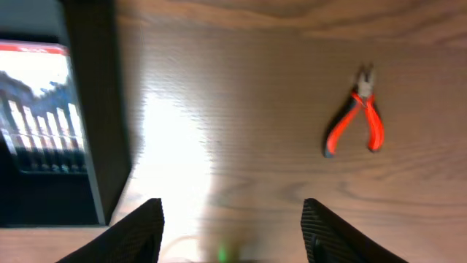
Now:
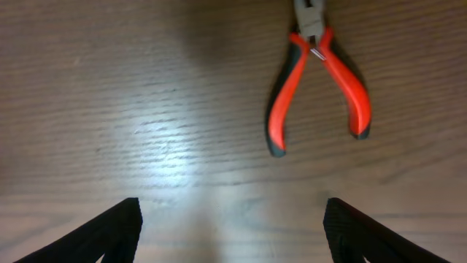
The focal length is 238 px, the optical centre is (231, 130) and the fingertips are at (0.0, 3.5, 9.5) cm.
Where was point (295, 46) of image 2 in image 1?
[353, 99]
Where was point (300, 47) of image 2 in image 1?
[356, 100]
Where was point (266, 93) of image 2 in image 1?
[328, 121]
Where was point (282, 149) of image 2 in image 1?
[332, 154]
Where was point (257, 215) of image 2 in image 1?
[301, 193]
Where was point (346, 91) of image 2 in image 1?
[372, 127]
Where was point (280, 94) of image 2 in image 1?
[340, 124]
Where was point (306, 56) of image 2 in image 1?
[359, 106]
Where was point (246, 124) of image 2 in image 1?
[311, 137]
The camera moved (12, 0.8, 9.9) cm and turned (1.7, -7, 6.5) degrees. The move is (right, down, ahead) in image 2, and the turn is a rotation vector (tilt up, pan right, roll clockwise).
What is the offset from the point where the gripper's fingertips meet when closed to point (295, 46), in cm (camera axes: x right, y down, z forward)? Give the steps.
Same point in image 1: (353, 99)
Lens distortion: small
Without the rotation = (353, 99) rotated by (-1.7, 7, -6.5) degrees = (387, 88)
Parallax in x = 387 − 295 = 92 px
Pixels from centre = 387 − 231 = 156 px
Depth = (focal length × move right − pixels from centre × move ahead) / parallax = (238 × 12 − 156 × 9.9) / 92 = (2856 − 1544.4) / 92 = 1311.6 / 92 = 14.3 cm
Right of the camera = (x − centre x) × depth / focal length = (295 − 231) × 14.3 / 238 = 3.8 cm
Down from the camera = (y − centre y) × depth / focal length = (46 − 130) × 14.3 / 238 = -5.0 cm
Offset = (right, down, depth) − fingertips = (3.8, -5.0, 14.3) − (0.0, 3.5, 9.5) = (3.8, -8.5, 4.8) cm
Between the fingers? no
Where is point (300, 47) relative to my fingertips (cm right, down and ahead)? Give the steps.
Same point in image 1: (356, 100)
Lens distortion: small
Without the rotation = (356, 100) rotated by (-1.7, 7, -6.5) degrees = (391, 88)
Parallax in x = 391 − 300 = 91 px
Pixels from centre = 391 − 231 = 160 px
Depth = (focal length × move right − pixels from centre × move ahead) / parallax = (238 × 12 − 160 × 9.9) / 91 = (2856 − 1584) / 91 = 1272 / 91 = 14.0 cm
Right of the camera = (x − centre x) × depth / focal length = (300 − 231) × 14.0 / 238 = 4.1 cm
Down from the camera = (y − centre y) × depth / focal length = (47 − 130) × 14.0 / 238 = -4.9 cm
Offset = (right, down, depth) − fingertips = (4.1, -4.9, 14.0) − (0.0, 3.5, 9.5) = (4.1, -8.4, 4.5) cm
Between the fingers? no
